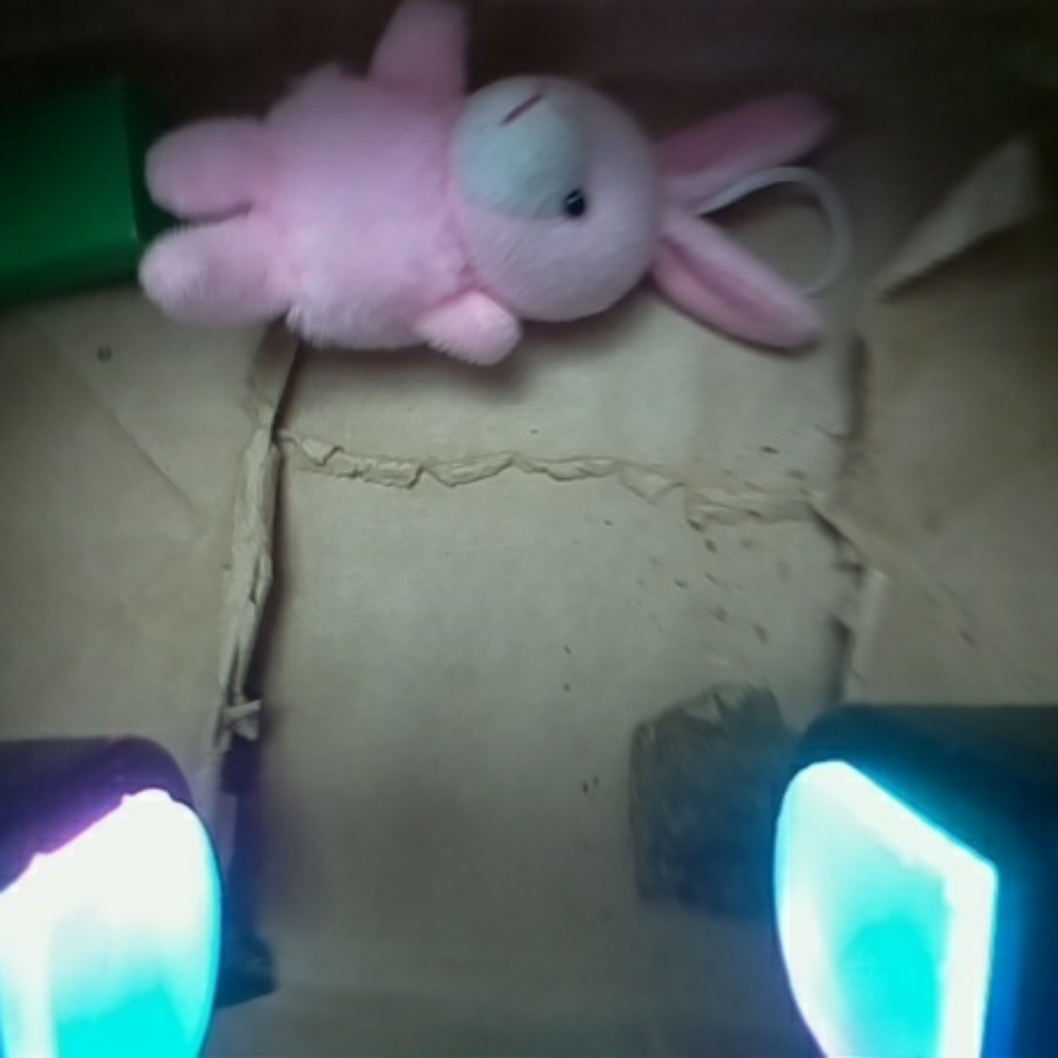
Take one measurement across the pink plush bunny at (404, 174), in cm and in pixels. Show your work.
Real size ≈ 9.2 cm
Opposite edges: (155, 148), (719, 207)
Apparent size = √((719 − 155)² + (207 − 148)²) = 567 px
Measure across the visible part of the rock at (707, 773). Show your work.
Real size ≈ 4.0 cm
Opposite edges: (686, 904), (722, 685)
Apparent size = √((722 − 686)² + (904 − 685)²) = 222 px
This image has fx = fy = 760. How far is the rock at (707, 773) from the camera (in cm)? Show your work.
Distance from the camera = focal length × real size ÷ apparent size = 760 × 4.0 ÷ 222 = 13.7 cm
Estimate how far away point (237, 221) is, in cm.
11.2
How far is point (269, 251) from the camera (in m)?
0.113
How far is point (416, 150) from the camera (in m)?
0.110
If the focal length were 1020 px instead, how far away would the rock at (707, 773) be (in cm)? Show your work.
Distance from the camera = focal length × real size ÷ apparent size = 1020 × 4.0 ÷ 222 = 18.4 cm
